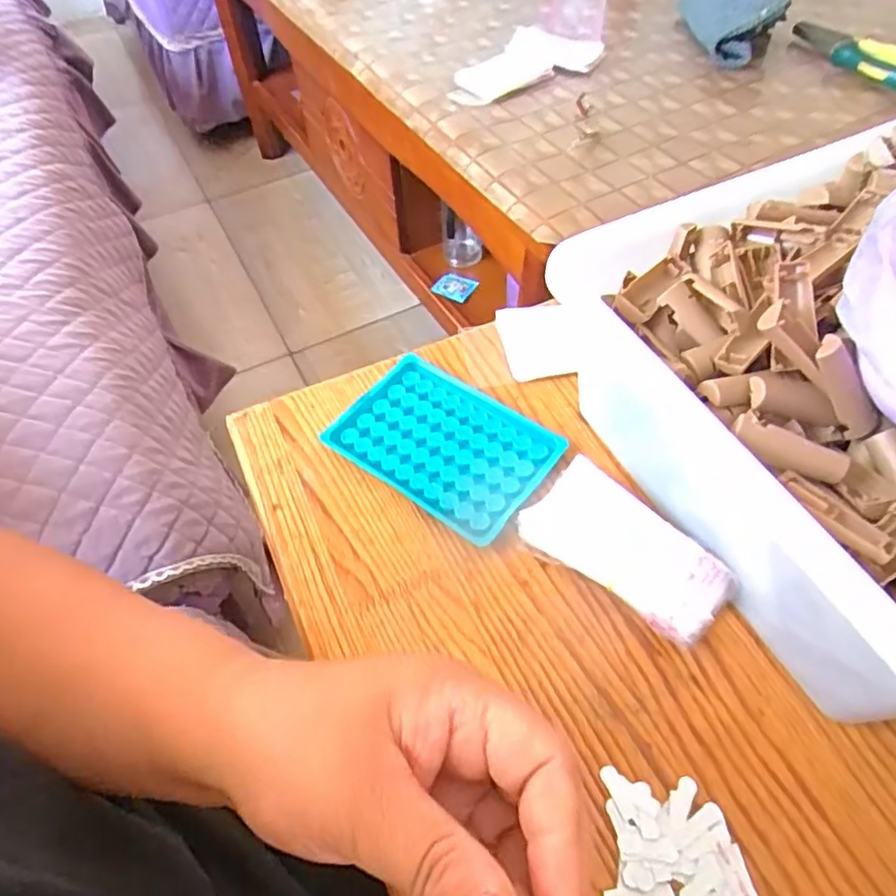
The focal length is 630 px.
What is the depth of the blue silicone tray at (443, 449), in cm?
40.5
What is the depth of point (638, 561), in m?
0.330
